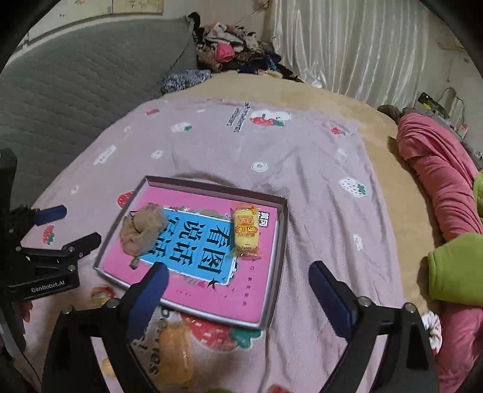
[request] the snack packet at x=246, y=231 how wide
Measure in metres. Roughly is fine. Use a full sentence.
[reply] The snack packet at x=246, y=231 is roughly 0.04 m across.
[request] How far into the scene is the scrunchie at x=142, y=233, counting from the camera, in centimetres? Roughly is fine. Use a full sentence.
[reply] Looking through the camera, the scrunchie at x=142, y=233 is about 28 cm away.
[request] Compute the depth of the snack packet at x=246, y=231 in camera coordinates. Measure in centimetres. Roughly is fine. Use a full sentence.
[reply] The estimated depth of the snack packet at x=246, y=231 from the camera is 30 cm.
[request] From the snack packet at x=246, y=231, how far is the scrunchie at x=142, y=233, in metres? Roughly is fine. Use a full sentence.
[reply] The Euclidean distance from the snack packet at x=246, y=231 to the scrunchie at x=142, y=233 measures 0.18 m.
